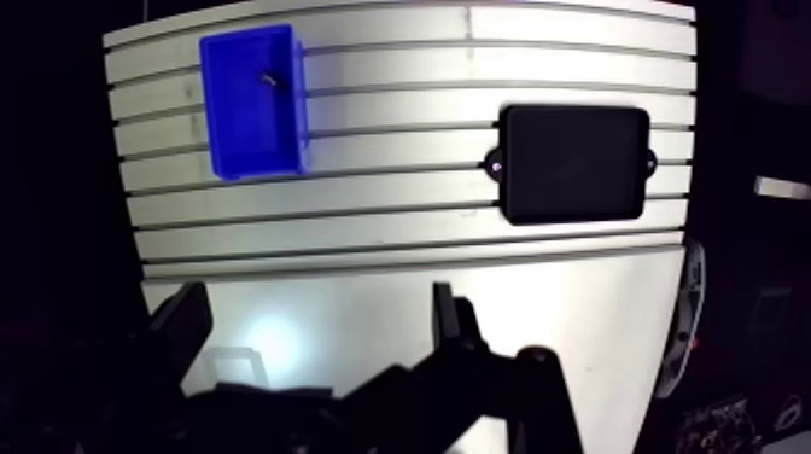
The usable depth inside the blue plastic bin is 71mm.
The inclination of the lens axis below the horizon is 73°.
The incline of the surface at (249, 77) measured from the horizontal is 1°.
